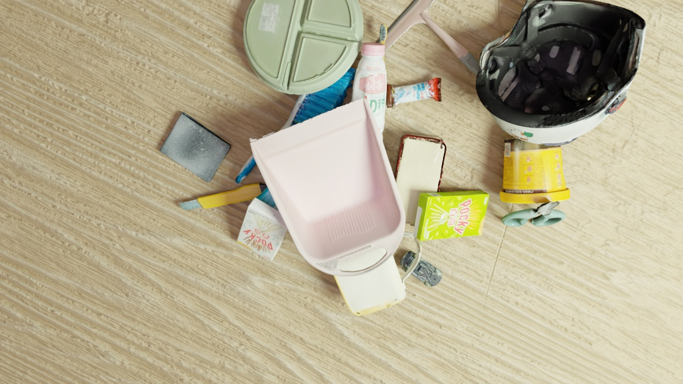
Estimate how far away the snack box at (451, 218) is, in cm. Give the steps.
Edge pixels: (415, 217), (485, 214)
Real size across the line of sight ≈ 13.3 cm
Size in pixels = √((485 − 415)² + (217 − 214)²) = 70 px
Focal length ≈ 490 px
Distance from the camera = focal length × real size ÷ size in pixels = 490 × 13.3 ÷ 70 = 93.1 cm
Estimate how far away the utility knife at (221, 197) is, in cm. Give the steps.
Edge pixels: (182, 208), (264, 187)
Real size across the line of sight ≈ 17.6 cm
Size in pixels = √((264 − 182)² + (208 − 187)²) = 85 px
Distance from the camera = focal length × real size ÷ size in pixels = 490 × 17.6 ÷ 85 = 101.5 cm
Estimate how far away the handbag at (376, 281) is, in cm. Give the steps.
Edge pixels: (342, 298), (421, 249)
Real size across the line of sight ≈ 18.3 cm
Size in pixels = √((421 − 342)² + (298 − 249)²) = 93 px
Distance from the camera = focal length × real size ÷ size in pixels = 490 × 18.3 ÷ 93 = 96.4 cm
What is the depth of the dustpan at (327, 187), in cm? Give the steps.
Edge pixels: (307, 119), (365, 272)
Real size across the line of sight ≈ 28.6 cm
Size in pixels = √((365 − 307)² + (272 − 119)²) = 164 px
Distance from the camera = focal length × real size ÷ size in pixels = 490 × 28.6 ÷ 164 = 85.5 cm
